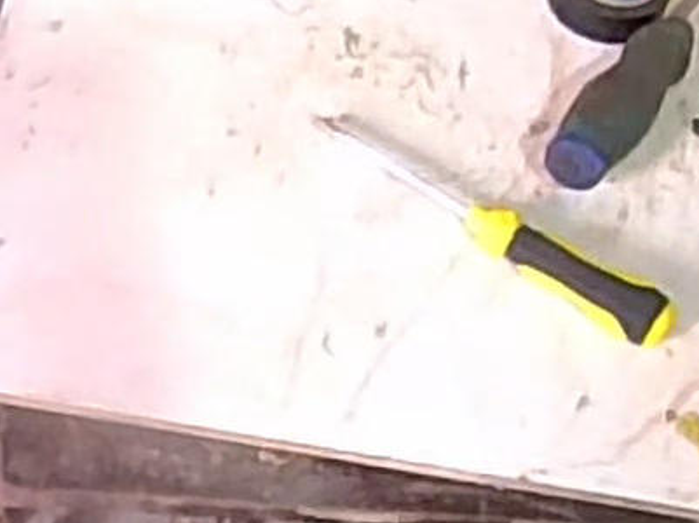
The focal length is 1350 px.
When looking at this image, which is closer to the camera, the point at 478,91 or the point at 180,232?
the point at 180,232

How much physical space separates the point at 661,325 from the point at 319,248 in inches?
5.09

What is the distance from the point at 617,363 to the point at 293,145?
0.15 metres

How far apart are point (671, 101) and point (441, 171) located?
0.364 ft

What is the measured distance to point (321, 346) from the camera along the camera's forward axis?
1.624 feet

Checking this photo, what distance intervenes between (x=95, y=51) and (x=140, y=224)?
87 millimetres

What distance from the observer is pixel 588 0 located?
0.60 metres

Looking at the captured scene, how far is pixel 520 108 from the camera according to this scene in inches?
22.60

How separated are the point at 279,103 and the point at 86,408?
0.16 m

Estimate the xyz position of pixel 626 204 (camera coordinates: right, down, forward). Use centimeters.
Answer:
(11.1, -2.3, 55.7)

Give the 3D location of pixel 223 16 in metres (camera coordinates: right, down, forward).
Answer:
(-0.053, -0.104, 0.574)

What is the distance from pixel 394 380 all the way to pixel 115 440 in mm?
103

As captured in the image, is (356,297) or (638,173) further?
(638,173)

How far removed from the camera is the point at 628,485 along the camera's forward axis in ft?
1.61

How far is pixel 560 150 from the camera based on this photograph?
53.6 cm

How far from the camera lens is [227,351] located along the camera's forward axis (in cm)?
48.8

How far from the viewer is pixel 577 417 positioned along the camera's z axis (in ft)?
1.64

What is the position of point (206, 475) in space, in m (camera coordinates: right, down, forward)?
(-0.050, 0.075, 0.473)

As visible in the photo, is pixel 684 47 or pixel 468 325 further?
pixel 684 47

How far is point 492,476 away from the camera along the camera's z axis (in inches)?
19.14

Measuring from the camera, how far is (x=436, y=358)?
503 mm
